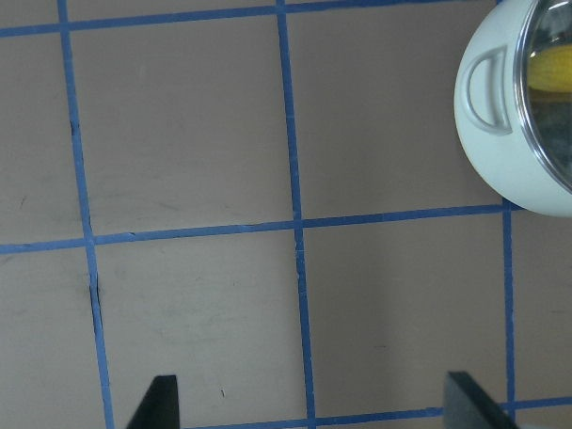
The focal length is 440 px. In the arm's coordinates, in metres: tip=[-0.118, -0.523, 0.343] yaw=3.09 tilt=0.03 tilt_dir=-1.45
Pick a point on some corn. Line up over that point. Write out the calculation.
Corn: pixel (549, 66)
Where the gripper would land: (286, 255)
Offset right in the image ≈ 0.253 m
Offset up in the image ≈ 0.190 m
Image right, in the arm's axes = (cos(yaw), sin(yaw)) = (cos(3.09), sin(3.09)) = (-0.999, 0.052)
Image up, in the arm's axes = (-sin(yaw), cos(yaw)) = (-0.052, -0.999)
Move = offset right * image right + offset up * image up = 0.253 * (-0.999, 0.052) + 0.190 * (-0.052, -0.999) = (-0.263, -0.177) m
Target = tip + move = (-0.118, -0.523) + (-0.263, -0.177) = (-0.381, -0.700) m
Length of the move = sqrt((-0.263)^2 + (-0.177)^2) = 0.317 m
Already lined up (within 0.02 m)? 0.317 >= 0.02, so no
